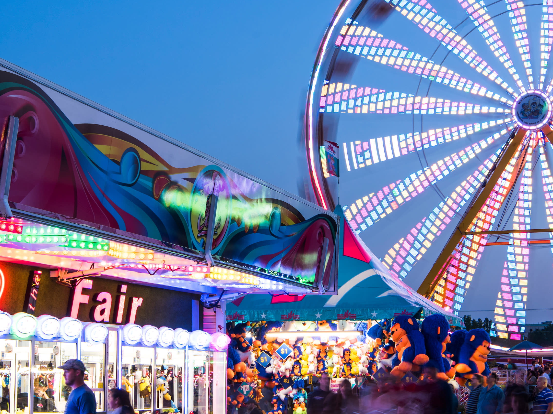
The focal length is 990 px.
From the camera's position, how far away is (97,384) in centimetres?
1178

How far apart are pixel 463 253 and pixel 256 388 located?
7.35 metres

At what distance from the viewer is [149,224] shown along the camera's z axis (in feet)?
30.5

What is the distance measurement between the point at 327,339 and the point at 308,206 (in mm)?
9834

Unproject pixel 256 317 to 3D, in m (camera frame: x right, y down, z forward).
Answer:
(-0.38, 2.16, 19.26)

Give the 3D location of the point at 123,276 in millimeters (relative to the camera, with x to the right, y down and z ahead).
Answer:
(-1953, 898, 12754)

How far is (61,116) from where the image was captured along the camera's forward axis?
26.1 ft

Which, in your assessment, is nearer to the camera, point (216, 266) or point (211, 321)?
point (216, 266)

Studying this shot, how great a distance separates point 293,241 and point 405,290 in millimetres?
7147

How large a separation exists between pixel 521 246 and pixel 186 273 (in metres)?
15.2

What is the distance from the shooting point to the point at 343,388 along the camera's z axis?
10.8 metres

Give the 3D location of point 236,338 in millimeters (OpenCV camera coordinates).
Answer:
(-817, 2684, 20189)

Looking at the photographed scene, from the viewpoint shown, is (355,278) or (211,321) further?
(355,278)

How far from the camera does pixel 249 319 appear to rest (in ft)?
63.7

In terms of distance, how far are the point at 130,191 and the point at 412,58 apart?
50.4ft

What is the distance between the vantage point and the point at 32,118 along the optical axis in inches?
297

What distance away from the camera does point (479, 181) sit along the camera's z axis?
2441cm

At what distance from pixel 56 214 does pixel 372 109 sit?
1640cm

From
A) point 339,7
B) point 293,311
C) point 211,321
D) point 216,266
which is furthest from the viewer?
point 339,7

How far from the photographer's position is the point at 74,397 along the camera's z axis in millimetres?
8275

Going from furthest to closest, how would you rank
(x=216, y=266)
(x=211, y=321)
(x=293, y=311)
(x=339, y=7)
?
(x=339, y=7) → (x=293, y=311) → (x=211, y=321) → (x=216, y=266)

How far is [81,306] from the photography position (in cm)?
1225

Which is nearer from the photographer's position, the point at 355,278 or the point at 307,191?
the point at 355,278
